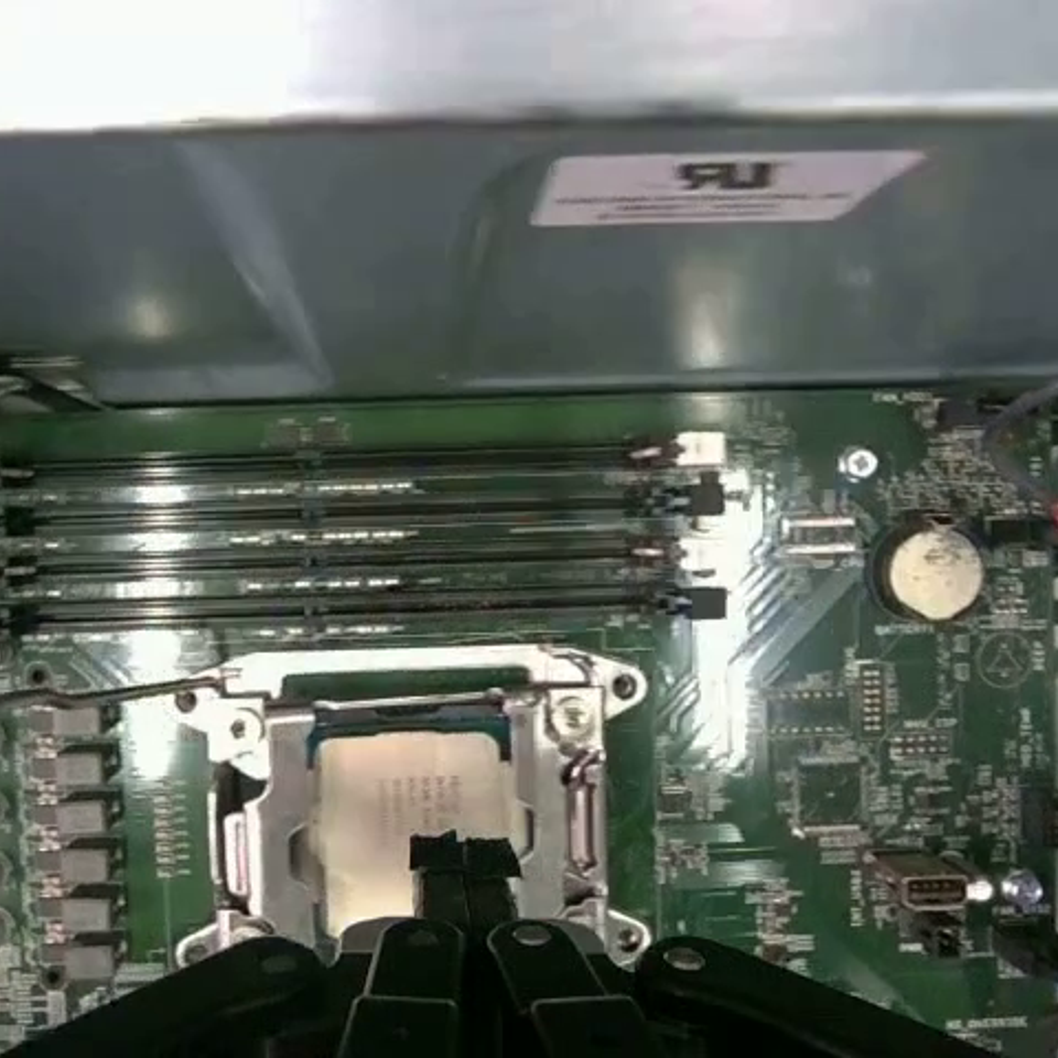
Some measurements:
Prompt: will need to grip the round silver battery, how wide is it
Response: roughly 2.1 centimeters

Prompt: Between the round silver battery at (922,569) and the small flat square cpu at (378,796), how far is it?
Response: roughly 12.6 centimeters

